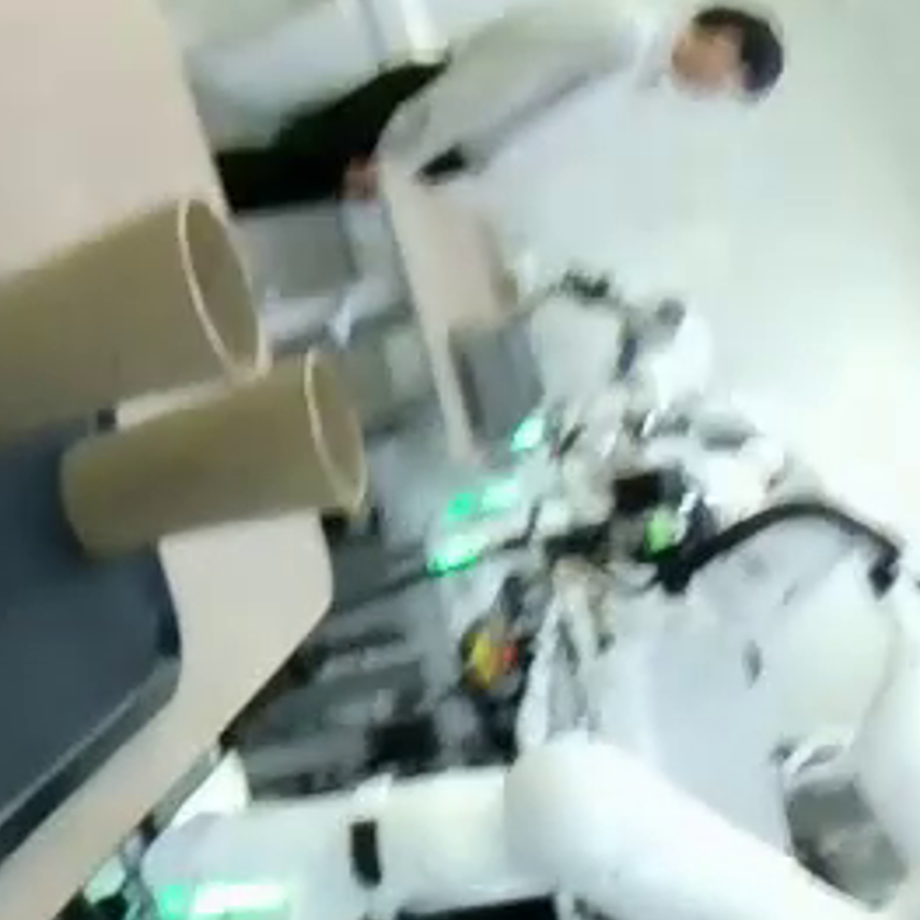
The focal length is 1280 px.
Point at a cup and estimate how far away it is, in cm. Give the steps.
Pixel: (145, 313)
Edge pixels: (52, 259), (96, 413)
Apparent size = sqrt((96 - 52)**2 + (413 - 259)**2) = 160 px
Real size ~ 7.2 cm
Distance = focal length * real size / apparent size = 1280 * 7.2 / 160 = 57.6 cm
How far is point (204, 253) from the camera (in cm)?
58.9
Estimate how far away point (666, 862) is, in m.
0.912
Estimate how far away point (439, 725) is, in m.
2.461
